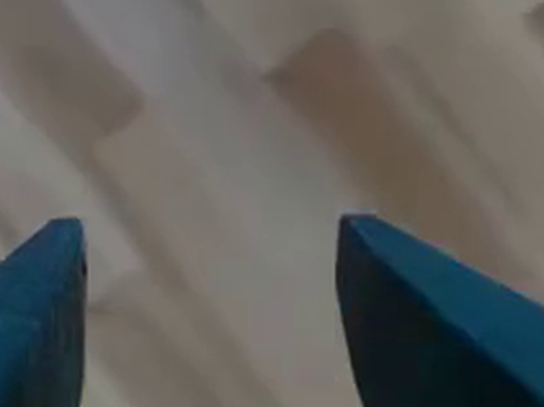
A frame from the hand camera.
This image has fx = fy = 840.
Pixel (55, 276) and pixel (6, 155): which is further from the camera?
That's pixel (6, 155).

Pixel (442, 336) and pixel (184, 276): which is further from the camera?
That's pixel (184, 276).

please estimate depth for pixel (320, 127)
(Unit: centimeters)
Estimated at 34.0 cm.

